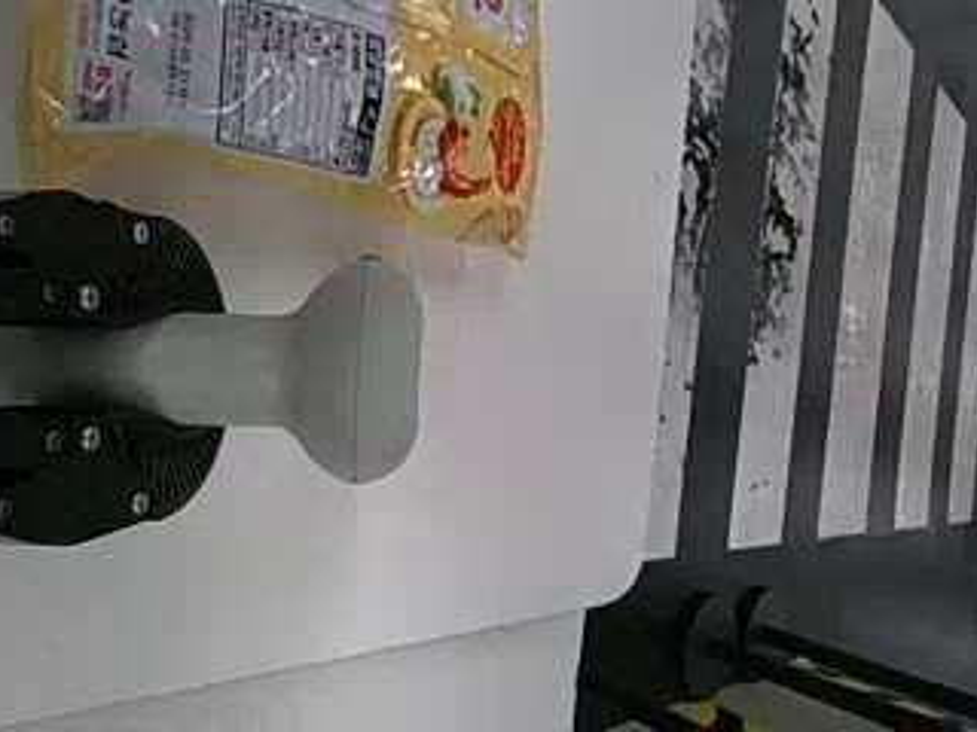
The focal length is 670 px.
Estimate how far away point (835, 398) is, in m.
2.658
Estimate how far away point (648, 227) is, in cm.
49.4
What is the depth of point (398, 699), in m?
0.424
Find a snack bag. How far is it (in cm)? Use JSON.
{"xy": [361, 99], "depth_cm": 26.5}
